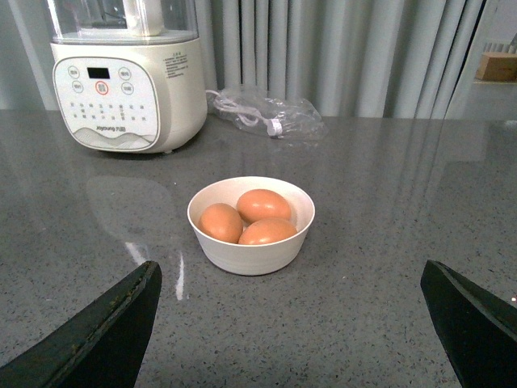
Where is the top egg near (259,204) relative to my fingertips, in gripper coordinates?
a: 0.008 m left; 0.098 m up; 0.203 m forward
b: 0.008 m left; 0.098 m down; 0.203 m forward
b
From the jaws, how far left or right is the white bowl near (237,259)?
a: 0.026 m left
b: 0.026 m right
a
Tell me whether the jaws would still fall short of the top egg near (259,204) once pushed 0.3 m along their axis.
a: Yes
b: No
b
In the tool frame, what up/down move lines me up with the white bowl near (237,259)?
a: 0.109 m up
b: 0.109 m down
b
